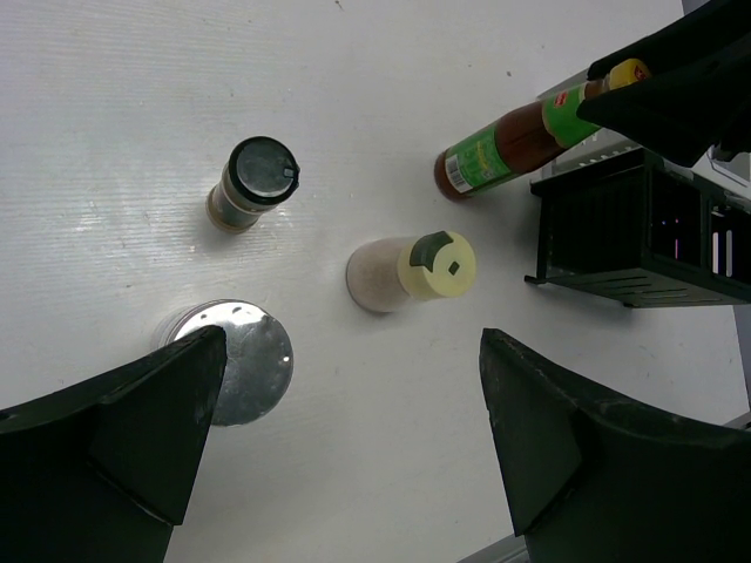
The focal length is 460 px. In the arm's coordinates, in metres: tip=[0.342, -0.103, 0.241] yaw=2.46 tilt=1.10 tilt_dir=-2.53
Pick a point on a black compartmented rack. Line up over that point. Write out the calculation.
Black compartmented rack: at (640, 241)
Where the gripper would land: (278, 342)
Offset right in the image ≈ 0.317 m
Offset up in the image ≈ 0.090 m
Image right, in the arm's axes = (cos(yaw), sin(yaw)) = (cos(2.46), sin(2.46)) = (-0.777, 0.630)
Image up, in the arm's axes = (-sin(yaw), cos(yaw)) = (-0.630, -0.777)
Move = offset right × image right + offset up × image up = 0.317 × (-0.777, 0.630) + 0.090 × (-0.630, -0.777) = (-0.303, 0.130) m
Target = tip + move = (0.342, -0.103) + (-0.303, 0.130) = (0.039, 0.027) m
Length of the move = √((-0.303)² + 0.130²) = 0.330 m
Lined up before moving (within 0.02 m)? 0.330 ≥ 0.02, so no
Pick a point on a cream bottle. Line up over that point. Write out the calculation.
Cream bottle: at (413, 271)
Where the gripper would land: (278, 342)
Offset right in the image ≈ 0.111 m
Offset up in the image ≈ 0.051 m
Image right, in the arm's axes = (cos(yaw), sin(yaw)) = (cos(2.46), sin(2.46)) = (-0.777, 0.630)
Image up, in the arm's axes = (-sin(yaw), cos(yaw)) = (-0.630, -0.777)
Move = offset right × image right + offset up × image up = 0.111 × (-0.777, 0.630) + 0.051 × (-0.630, -0.777) = (-0.118, 0.030) m
Target = tip + move = (0.342, -0.103) + (-0.118, 0.030) = (0.224, -0.073) m
Length of the move = √((-0.118)² + 0.030²) = 0.122 m
Lined up before moving (within 0.02 m)? 0.122 ≥ 0.02, so no
